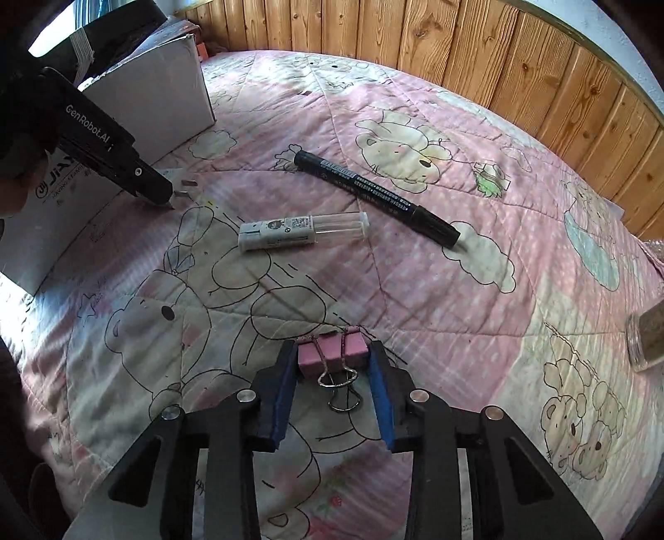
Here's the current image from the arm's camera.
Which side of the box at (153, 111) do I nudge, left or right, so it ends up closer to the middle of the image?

left

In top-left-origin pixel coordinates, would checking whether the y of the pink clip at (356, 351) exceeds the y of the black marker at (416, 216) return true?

yes

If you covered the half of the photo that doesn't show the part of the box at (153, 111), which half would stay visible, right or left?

left

